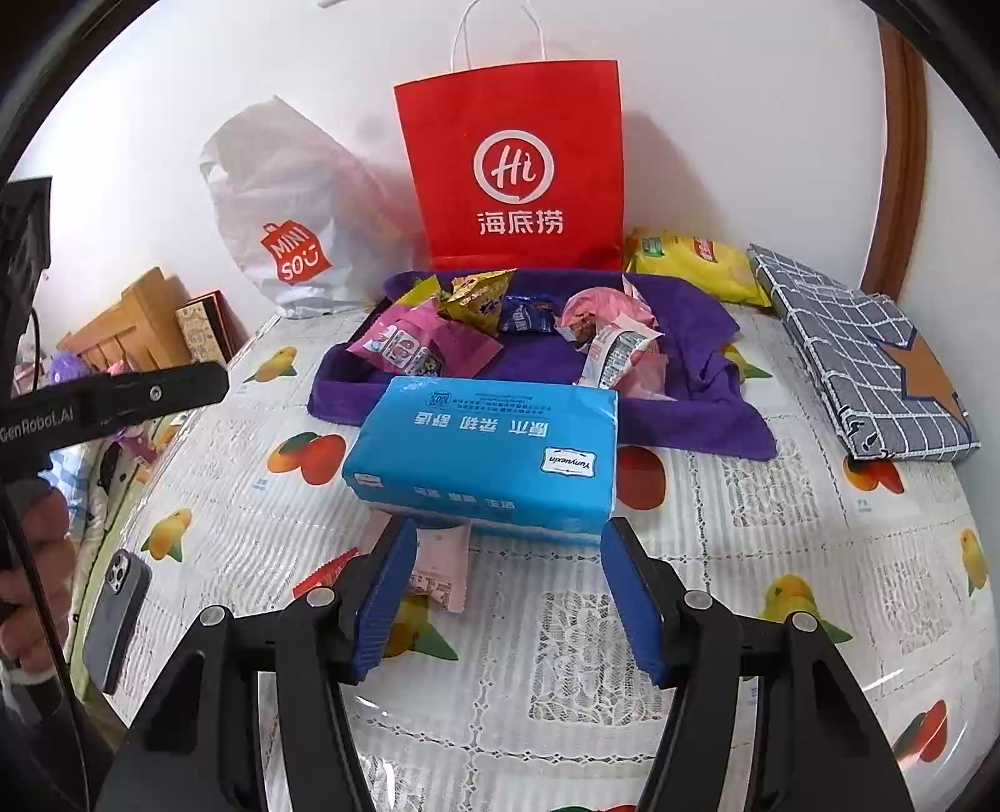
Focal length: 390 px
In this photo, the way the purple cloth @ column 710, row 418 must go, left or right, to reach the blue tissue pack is left.
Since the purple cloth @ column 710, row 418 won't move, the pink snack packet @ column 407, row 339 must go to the right in the image to meet it.
